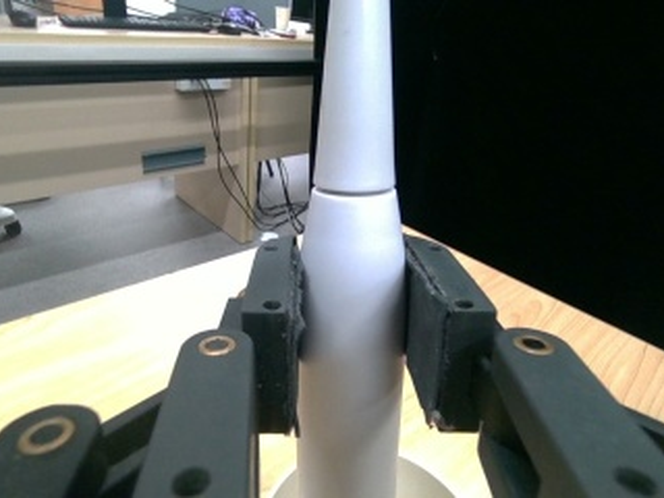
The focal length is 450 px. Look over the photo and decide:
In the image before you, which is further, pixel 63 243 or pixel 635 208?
pixel 63 243

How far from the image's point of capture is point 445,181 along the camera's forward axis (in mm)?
1050

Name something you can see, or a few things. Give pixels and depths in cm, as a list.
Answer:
- white electric toothbrush (355,312): 9.2 cm

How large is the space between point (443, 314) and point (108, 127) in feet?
4.496

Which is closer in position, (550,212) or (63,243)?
(550,212)

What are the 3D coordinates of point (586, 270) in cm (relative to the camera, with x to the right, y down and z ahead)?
(47.3, 4.1, 87.0)

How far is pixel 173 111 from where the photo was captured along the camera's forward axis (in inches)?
52.65

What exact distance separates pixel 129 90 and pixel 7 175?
15.44 inches

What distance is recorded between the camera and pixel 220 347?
0.227 ft

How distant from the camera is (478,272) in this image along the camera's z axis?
50.9 cm

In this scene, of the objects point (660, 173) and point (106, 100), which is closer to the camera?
point (660, 173)

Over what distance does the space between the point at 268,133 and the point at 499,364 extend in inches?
63.03

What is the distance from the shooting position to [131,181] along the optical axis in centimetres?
134.4

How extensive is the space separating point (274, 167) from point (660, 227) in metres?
1.560

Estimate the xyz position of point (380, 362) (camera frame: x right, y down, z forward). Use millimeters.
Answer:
(10, 24, 96)

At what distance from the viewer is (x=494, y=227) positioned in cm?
98.5

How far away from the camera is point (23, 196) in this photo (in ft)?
3.798

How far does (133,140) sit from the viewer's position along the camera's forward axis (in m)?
1.293
